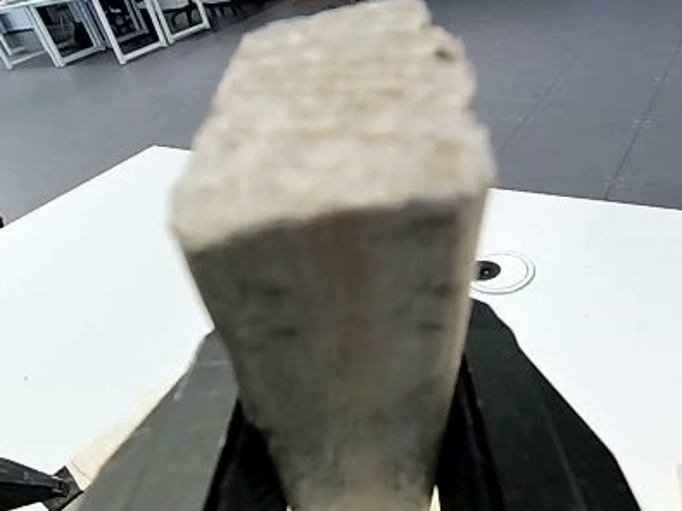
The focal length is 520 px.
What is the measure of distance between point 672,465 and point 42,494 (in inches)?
11.73

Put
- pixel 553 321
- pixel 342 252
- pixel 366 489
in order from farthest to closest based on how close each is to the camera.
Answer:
pixel 553 321 > pixel 366 489 > pixel 342 252

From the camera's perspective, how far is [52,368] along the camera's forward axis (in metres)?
0.479

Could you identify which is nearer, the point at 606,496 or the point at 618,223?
the point at 606,496

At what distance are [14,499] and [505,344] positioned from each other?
191mm

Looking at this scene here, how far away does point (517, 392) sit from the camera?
0.064m

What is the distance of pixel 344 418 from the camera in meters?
0.062

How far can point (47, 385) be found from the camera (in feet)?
1.506

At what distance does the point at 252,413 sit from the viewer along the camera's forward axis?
6.2cm

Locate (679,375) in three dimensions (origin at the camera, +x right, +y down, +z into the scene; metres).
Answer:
(0.205, 0.073, 0.315)

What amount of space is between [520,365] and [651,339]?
1.080 feet

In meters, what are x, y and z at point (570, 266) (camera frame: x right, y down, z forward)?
(0.181, 0.009, 0.413)

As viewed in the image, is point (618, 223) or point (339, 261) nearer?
point (339, 261)

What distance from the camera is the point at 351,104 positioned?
5.6cm

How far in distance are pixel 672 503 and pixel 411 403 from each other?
27.6 cm

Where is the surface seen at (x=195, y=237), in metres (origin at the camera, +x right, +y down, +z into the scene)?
(-0.013, -0.002, 0.049)

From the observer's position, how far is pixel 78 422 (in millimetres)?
413

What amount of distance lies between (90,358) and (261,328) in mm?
484

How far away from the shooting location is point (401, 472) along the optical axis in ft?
0.229

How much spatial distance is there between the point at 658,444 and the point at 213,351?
11.91 inches

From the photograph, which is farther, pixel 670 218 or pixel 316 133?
pixel 670 218

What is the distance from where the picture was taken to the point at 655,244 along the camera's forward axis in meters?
0.409

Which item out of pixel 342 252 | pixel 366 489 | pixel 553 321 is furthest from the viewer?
pixel 553 321
